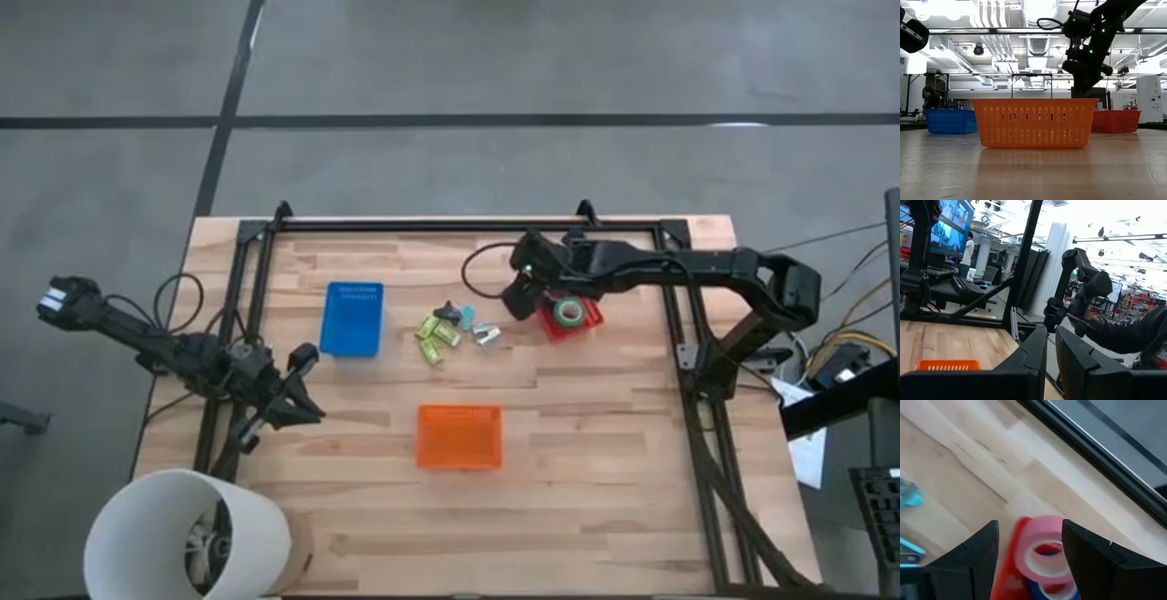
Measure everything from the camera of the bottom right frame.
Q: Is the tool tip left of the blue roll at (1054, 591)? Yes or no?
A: yes
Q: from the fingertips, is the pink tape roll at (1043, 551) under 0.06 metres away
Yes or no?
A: no
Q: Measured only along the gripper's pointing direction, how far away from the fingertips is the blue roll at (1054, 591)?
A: 1.8 inches
